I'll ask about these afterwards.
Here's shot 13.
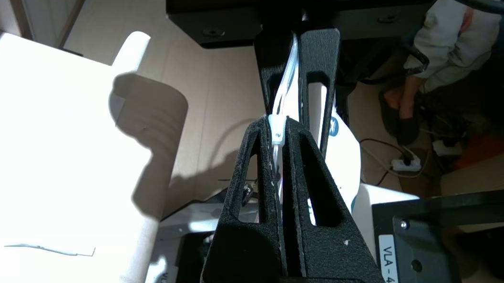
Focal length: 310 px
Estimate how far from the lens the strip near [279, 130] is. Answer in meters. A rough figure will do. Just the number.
0.1
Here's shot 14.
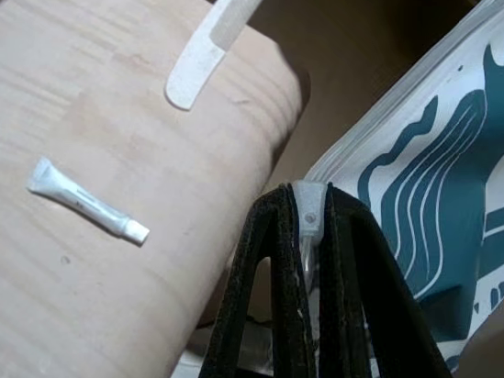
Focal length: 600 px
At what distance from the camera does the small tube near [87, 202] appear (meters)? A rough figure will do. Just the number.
0.3
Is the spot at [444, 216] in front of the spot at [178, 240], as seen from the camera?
Yep.
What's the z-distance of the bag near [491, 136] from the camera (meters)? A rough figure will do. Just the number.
0.2
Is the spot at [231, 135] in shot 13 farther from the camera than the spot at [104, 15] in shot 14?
Yep.
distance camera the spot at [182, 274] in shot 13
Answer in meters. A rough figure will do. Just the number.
0.8
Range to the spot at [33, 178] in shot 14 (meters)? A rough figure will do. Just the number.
0.3
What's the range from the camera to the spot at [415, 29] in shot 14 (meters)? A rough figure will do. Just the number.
1.8
